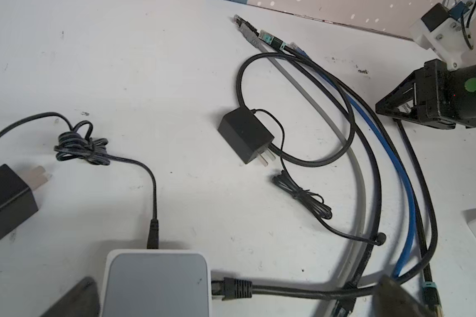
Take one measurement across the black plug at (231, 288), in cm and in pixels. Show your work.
Physical size ≈ 3.1 cm
Edges: (211, 288), (252, 288)
Apparent size = 252 - 211 = 41 px
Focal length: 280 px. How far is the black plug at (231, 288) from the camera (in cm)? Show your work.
Depth = focal length * physical size / apparent size = 280 * 3.1 / 41 = 21.2 cm
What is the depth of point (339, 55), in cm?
52.6
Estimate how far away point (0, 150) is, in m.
0.220
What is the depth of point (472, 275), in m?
0.313
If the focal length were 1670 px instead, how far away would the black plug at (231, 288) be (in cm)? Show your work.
Depth = focal length * physical size / apparent size = 1670 * 3.1 / 41 = 126.3 cm
